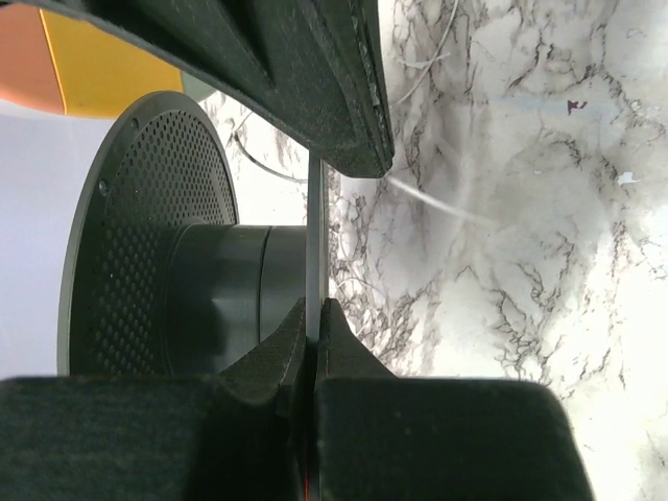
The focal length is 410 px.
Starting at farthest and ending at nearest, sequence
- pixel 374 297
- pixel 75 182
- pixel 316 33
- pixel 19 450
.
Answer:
pixel 75 182, pixel 374 297, pixel 316 33, pixel 19 450

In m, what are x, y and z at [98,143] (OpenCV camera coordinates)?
(-0.313, -0.147, 0.532)

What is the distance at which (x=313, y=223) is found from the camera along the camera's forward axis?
113 millimetres

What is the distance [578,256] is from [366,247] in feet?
0.537

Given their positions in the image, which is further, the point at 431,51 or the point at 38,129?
the point at 38,129

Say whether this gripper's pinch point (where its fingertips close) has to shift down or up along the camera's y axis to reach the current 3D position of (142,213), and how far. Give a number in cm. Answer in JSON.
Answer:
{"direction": "up", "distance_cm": 3.3}

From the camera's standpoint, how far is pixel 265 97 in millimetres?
105

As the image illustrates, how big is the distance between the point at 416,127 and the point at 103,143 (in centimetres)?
21.3

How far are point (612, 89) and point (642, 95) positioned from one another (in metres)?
0.013

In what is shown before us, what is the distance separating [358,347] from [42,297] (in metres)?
0.600

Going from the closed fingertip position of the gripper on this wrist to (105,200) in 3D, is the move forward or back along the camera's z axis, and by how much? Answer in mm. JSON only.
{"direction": "back", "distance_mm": 30}

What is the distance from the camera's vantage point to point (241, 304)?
0.520ft

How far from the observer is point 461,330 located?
12.11 inches

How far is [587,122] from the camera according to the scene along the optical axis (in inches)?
8.38

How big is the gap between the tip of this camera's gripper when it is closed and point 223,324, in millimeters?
39

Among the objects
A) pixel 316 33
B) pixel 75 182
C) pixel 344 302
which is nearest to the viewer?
pixel 316 33

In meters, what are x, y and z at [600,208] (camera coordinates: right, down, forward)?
(0.143, -0.026, 0.220)

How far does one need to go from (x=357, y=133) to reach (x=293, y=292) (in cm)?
7.6

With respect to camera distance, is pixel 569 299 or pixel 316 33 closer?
pixel 316 33

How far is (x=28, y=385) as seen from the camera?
0.108ft

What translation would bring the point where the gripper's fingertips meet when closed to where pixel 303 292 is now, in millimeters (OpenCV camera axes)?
(-7, -4, 12)

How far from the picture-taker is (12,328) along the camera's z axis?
1.728 ft

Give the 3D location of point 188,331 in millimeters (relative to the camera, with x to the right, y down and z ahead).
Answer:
(-58, 29, 158)

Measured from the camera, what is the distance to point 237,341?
0.159 metres

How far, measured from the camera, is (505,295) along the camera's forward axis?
0.275 metres

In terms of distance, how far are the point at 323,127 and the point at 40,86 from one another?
0.779ft
